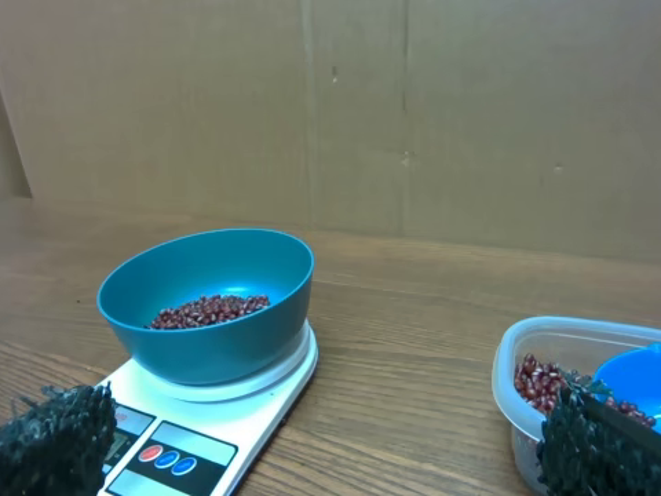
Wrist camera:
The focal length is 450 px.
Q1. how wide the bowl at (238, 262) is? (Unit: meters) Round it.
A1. 0.14 meters

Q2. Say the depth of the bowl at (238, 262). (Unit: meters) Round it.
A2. 0.43 meters

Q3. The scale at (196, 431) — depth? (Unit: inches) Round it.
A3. 12 inches

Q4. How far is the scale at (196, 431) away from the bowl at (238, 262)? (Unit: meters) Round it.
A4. 0.17 meters

